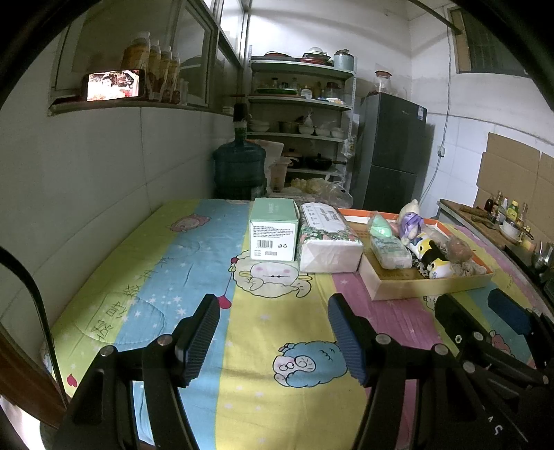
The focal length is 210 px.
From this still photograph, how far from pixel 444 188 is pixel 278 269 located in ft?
6.748

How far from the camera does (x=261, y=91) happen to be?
1566mm

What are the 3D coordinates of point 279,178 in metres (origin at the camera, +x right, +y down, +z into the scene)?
(0.036, -0.447, 1.448)

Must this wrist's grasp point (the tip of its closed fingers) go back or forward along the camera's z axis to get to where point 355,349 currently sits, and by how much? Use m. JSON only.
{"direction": "back", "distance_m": 0.058}

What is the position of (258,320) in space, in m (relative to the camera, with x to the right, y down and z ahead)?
(-0.017, 0.084, 0.215)

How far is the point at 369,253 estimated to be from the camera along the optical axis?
33.0cm

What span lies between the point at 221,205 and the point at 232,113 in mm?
1194

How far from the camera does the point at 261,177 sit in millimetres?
1032

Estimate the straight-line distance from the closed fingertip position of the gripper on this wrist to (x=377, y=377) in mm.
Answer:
84

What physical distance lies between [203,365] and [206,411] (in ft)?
0.154

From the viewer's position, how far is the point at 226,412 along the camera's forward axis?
0.127 m

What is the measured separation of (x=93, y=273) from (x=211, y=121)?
863mm

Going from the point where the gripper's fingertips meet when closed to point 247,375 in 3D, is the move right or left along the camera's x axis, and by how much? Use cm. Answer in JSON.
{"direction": "left", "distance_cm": 2.4}

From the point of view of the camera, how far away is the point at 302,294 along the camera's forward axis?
0.251 m

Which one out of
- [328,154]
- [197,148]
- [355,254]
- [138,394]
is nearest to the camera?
[138,394]

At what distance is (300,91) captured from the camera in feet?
5.688

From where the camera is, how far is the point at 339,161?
1.989 m

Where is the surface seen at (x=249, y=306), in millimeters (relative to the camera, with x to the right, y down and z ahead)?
(-29, 73, 232)

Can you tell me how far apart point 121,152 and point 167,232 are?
0.193 meters

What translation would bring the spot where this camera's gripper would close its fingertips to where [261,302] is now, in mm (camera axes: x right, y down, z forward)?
(-15, 35, 107)

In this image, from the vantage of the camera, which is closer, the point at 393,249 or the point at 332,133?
the point at 393,249

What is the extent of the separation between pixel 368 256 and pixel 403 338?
160 mm

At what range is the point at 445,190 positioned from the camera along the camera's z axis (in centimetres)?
146.5

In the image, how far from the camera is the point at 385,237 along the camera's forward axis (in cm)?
33.2

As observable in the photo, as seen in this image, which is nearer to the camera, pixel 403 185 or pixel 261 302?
pixel 261 302

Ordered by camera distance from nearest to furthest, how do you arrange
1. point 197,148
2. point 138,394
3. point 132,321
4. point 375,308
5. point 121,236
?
point 138,394, point 132,321, point 375,308, point 121,236, point 197,148

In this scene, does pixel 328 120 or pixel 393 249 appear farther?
pixel 328 120
